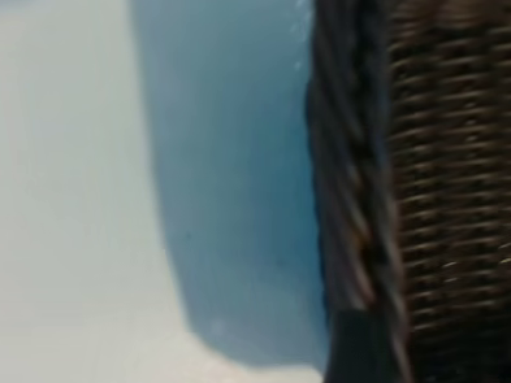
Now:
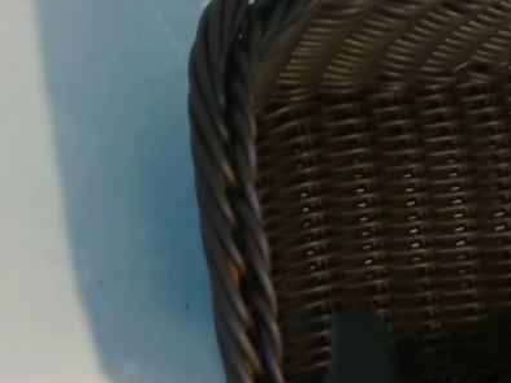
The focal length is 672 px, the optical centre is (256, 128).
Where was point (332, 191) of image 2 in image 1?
[441, 139]
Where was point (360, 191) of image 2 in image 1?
[472, 139]
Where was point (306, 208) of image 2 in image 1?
[411, 158]
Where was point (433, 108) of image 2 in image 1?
out of view
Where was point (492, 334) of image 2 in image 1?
out of view
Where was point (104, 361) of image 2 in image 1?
[192, 318]
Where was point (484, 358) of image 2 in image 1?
out of view
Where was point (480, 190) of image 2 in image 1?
out of view
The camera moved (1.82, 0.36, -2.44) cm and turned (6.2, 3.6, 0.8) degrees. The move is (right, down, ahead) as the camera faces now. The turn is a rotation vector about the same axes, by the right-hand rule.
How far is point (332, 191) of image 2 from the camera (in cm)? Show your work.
In image 1: (441, 139)
Lens distortion: small
Corrected for the turn = (441, 139) rotated by (-6.2, -3.6, -0.8) degrees = (398, 209)
Parallax in x = 398 - 332 = 66 px
Pixels from centre = 398 - 256 = 142 px
Depth = (focal length · move right - pixels from centre · move ahead) / parallax = (672 · 1.82 - 142 · (-2.44)) / 66 = (1223.04 - (-346.48)) / 66 = 1569.52 / 66 = 23.8 cm
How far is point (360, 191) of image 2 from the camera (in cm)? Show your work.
In image 1: (472, 139)
Lens distortion: small
Corrected for the turn = (472, 139) rotated by (-6.2, -3.6, -0.8) degrees = (428, 209)
Parallax in x = 428 - 360 = 68 px
Pixels from centre = 428 - 256 = 172 px
Depth = (focal length · move right - pixels from centre · move ahead) / parallax = (672 · 1.82 - 172 · (-2.44)) / 68 = (1223.04 - (-419.68)) / 68 = 1642.72 / 68 = 24.2 cm
